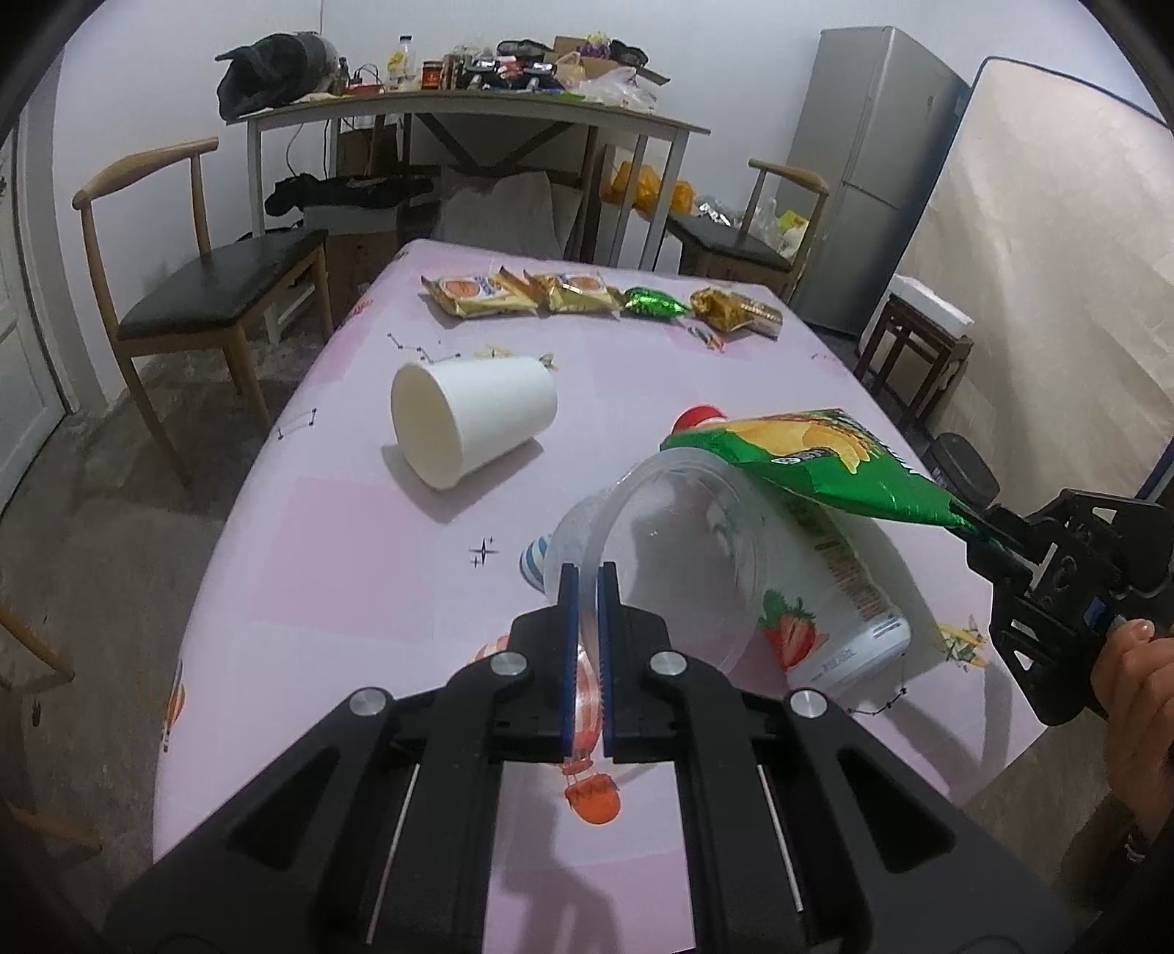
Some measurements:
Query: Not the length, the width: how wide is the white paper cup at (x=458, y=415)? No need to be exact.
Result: 6 cm
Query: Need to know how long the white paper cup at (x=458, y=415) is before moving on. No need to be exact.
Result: 10 cm
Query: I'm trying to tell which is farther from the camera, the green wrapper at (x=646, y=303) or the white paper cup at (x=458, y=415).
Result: The green wrapper
